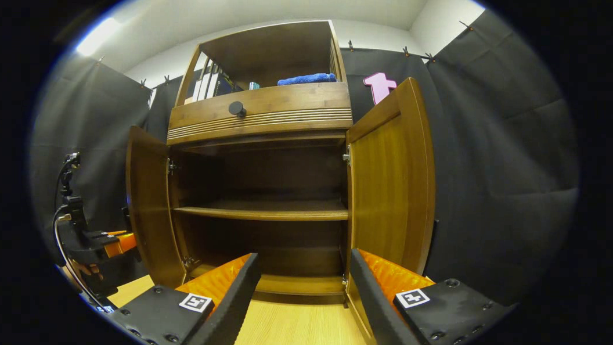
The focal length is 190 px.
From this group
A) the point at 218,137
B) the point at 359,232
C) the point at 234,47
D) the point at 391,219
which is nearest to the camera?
the point at 391,219

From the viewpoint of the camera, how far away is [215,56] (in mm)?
659

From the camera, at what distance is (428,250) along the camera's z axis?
14.2cm

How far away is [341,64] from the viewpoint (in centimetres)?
48.6

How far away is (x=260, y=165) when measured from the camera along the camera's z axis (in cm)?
83.9

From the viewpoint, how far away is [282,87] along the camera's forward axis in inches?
18.19

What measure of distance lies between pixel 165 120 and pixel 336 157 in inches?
41.91

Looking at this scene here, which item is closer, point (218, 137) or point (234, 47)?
point (218, 137)

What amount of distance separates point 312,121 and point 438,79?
107.8 cm

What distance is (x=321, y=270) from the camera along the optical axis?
0.649 metres

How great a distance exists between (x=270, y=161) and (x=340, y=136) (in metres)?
0.457

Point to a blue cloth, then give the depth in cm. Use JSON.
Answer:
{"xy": [306, 78], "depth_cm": 49.3}

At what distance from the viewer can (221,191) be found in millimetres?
837

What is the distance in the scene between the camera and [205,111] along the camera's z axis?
47.4 cm

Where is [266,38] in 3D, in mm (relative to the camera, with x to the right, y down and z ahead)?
(-167, -654, 588)

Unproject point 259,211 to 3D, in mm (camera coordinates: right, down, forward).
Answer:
(-132, 126, 504)

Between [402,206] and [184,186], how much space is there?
2.237 feet

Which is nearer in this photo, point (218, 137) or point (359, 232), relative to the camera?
point (359, 232)
